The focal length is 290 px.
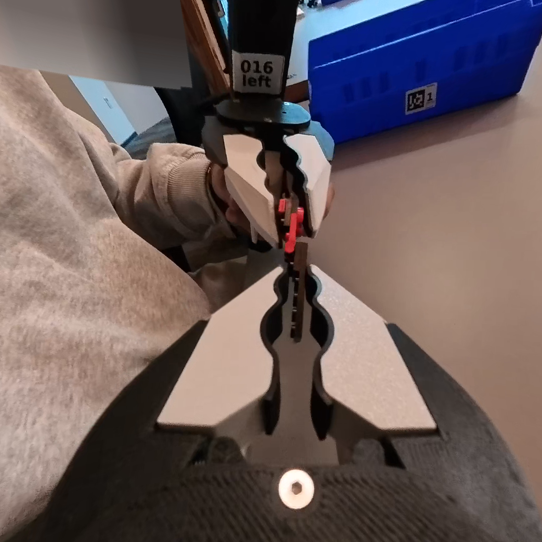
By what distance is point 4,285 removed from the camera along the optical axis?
0.199m

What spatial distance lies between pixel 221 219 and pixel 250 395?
27.7 centimetres

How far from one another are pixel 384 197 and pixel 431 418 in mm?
297

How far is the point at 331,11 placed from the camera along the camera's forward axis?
1342 mm

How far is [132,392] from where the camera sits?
0.073m

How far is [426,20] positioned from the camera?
48.3 centimetres

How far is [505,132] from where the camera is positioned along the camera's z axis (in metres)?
0.327

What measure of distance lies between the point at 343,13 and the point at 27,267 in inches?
57.90

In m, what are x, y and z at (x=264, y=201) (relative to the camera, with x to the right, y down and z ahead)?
(-0.002, -0.037, 0.160)

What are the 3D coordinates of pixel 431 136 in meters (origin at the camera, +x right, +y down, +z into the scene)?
(0.216, -0.176, 0.375)

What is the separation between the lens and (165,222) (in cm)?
36.1

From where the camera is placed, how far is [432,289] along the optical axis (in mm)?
213

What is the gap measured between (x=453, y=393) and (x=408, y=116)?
1.489 ft

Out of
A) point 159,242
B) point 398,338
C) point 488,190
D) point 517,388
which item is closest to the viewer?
point 398,338

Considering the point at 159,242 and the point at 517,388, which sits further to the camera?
the point at 159,242

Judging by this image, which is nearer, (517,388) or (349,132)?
(517,388)

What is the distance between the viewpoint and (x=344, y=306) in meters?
0.099

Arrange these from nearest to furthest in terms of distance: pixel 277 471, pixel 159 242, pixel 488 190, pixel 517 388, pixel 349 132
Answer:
pixel 277 471
pixel 517 388
pixel 488 190
pixel 159 242
pixel 349 132

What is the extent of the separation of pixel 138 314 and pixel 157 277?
0.044 meters

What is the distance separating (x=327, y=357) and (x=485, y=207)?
0.886 ft

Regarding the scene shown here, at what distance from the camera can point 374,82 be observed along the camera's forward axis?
38.2 centimetres

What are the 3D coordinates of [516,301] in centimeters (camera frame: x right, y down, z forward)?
(17.3, 2.2, 18.2)

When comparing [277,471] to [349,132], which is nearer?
[277,471]
